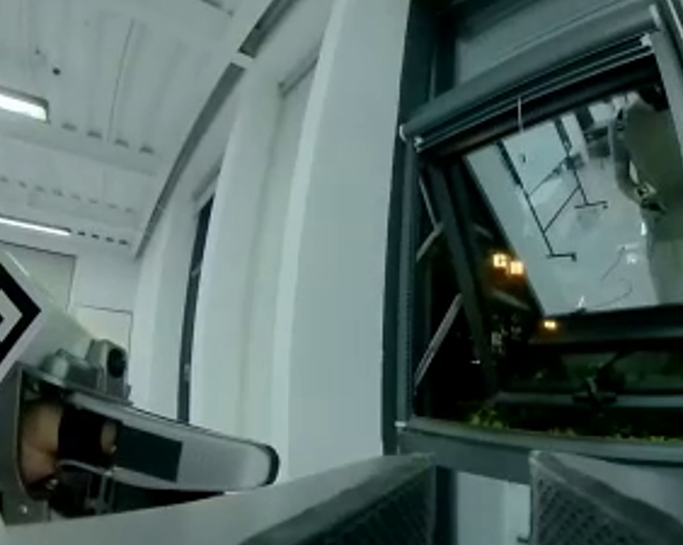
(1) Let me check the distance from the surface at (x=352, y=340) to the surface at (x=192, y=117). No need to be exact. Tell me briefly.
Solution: Best guess: 2298 millimeters.
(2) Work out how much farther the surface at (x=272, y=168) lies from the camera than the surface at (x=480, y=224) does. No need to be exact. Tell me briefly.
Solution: by 618 millimeters
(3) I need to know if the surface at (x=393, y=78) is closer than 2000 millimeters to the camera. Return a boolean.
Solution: true
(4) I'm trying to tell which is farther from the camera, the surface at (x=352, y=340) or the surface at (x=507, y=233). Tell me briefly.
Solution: The surface at (x=507, y=233) is further away.
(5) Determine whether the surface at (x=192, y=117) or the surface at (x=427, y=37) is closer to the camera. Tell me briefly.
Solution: The surface at (x=427, y=37) is closest.
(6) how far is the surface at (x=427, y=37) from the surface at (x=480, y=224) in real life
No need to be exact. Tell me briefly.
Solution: Best guess: 727 millimeters.
